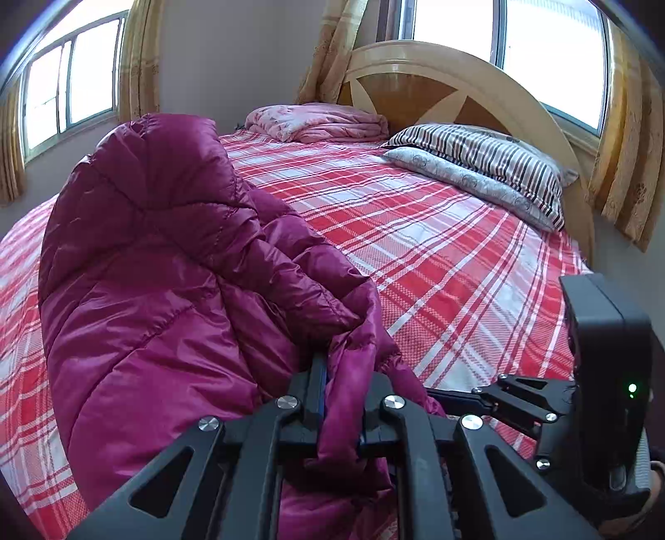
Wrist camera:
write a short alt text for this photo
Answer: gripper holding a puffy purple item by a bed
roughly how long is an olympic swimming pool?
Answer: 50 metres
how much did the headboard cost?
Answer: can't tell from the photo
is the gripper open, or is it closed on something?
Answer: It's closed, pinching some puffy purple fabric.
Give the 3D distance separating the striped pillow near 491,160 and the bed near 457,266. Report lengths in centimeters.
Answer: 46.6
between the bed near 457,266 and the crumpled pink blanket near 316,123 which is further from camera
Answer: crumpled pink blanket
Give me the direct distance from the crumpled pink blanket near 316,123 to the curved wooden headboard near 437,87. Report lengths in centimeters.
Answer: 52.1
